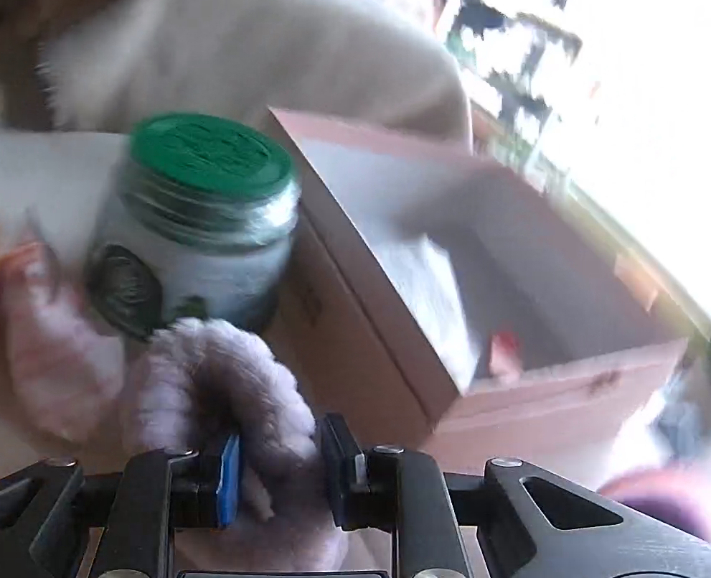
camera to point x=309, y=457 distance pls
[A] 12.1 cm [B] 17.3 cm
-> A
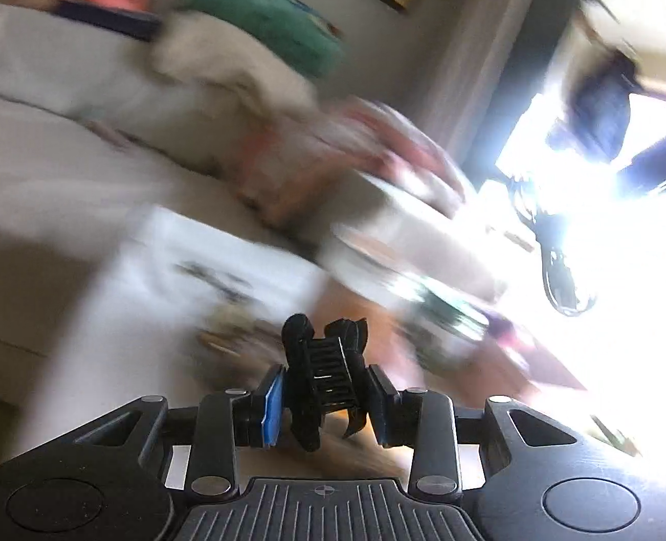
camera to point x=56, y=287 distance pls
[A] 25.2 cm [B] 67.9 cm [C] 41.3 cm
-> C
